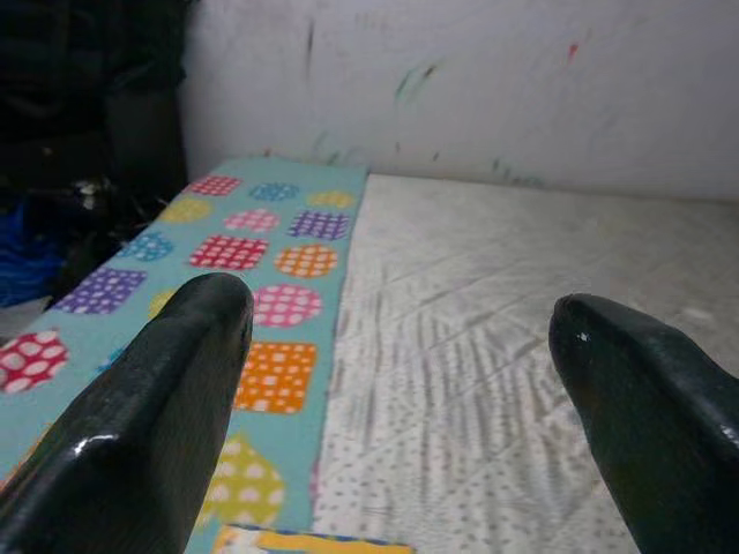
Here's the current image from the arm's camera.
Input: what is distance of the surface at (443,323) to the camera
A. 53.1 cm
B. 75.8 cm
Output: B
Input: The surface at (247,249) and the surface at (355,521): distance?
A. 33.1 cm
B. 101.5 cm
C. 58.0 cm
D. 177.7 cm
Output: C
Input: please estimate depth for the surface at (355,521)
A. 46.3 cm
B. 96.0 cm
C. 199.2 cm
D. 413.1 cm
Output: A
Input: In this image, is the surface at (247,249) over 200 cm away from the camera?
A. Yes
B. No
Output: B
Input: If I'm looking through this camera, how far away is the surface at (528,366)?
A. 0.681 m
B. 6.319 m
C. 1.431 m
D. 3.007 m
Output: A
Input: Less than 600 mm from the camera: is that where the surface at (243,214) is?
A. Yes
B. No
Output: B
